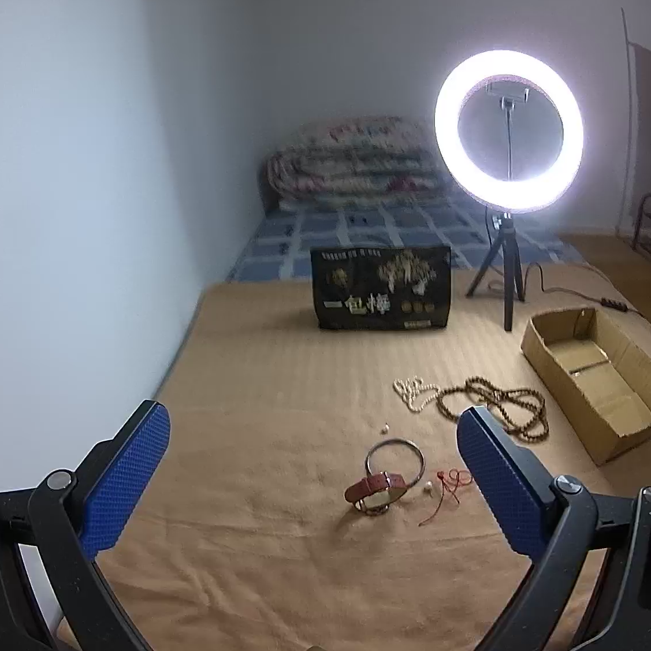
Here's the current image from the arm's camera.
Would you mind estimating how wide the black printed bag is?
142 mm
Please, the length of the black printed bag?
234 mm
Now determine: the red-strap watch or the tripod, which is farther from the camera?
the tripod
If you measured from the camera, would the black printed bag or the tan blanket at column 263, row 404 be closer?
the tan blanket
Let me check the distance from the tripod at column 508, row 131 to the red-strap watch at column 374, row 487.
537 mm
